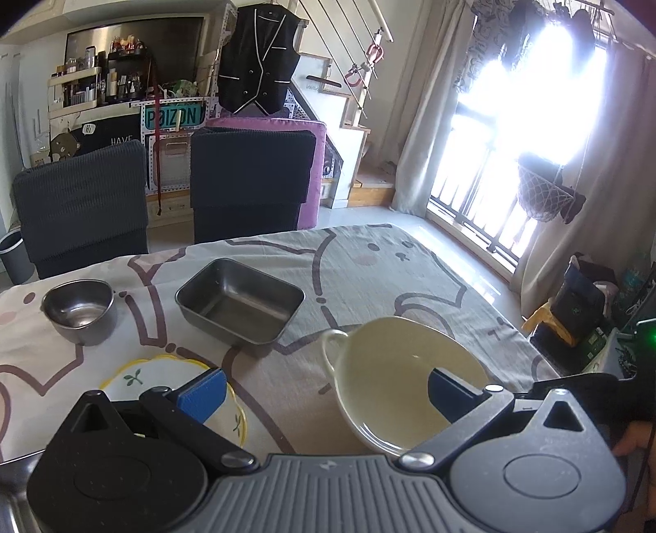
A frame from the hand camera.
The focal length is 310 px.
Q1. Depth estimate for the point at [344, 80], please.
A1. About 1.69 m.

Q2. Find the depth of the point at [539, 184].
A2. About 1.23 m.

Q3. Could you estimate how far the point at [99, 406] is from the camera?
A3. About 0.07 m.

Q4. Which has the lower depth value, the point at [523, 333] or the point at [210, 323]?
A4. The point at [210, 323].

